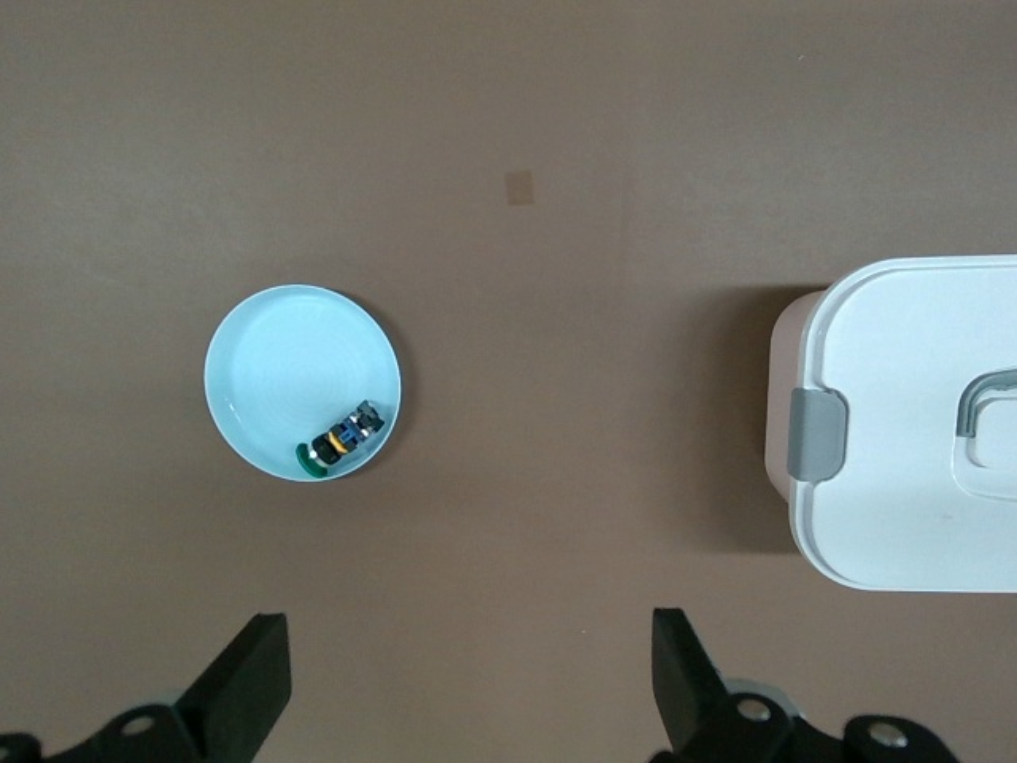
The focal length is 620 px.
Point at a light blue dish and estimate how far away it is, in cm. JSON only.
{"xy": [297, 353], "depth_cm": 58.5}
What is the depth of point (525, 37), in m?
0.530
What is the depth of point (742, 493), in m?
0.586
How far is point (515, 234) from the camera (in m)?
0.557
